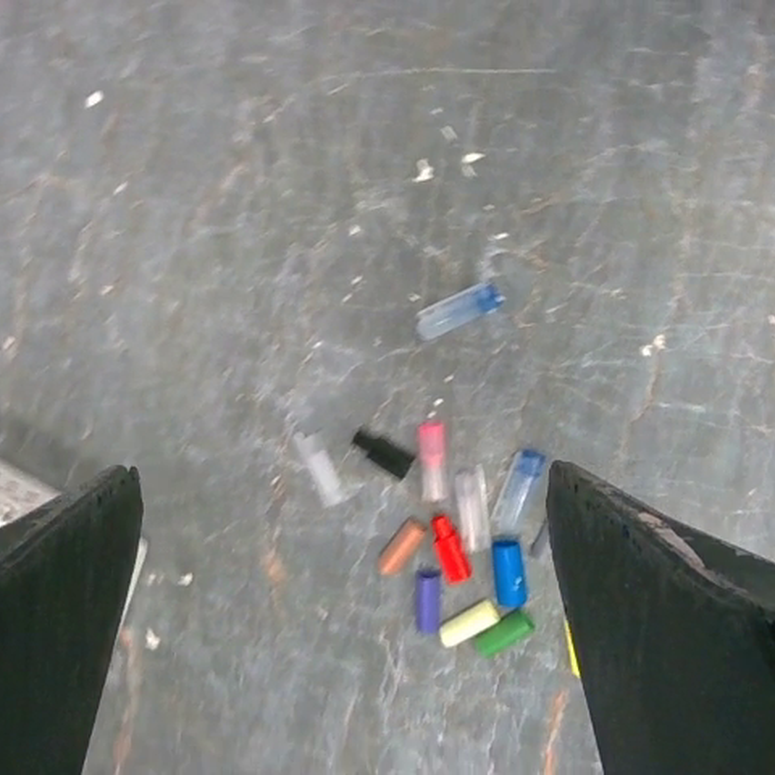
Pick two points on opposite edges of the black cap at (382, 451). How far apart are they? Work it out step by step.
Physical span ~ 3.4 cm
Endpoints: (354, 435), (409, 468)
Apparent span = sqrt((409 - 354)**2 + (468 - 435)**2) = 64 px
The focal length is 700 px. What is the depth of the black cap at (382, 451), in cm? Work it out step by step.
Distance = focal length * physical span / apparent span = 700 * 3.4 / 64 = 37.2 cm
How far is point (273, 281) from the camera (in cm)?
38.5
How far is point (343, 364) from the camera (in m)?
0.38
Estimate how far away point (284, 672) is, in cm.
40.1
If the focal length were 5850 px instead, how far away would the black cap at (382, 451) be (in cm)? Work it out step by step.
Distance = focal length * physical span / apparent span = 5850 * 3.4 / 64 = 310.8 cm
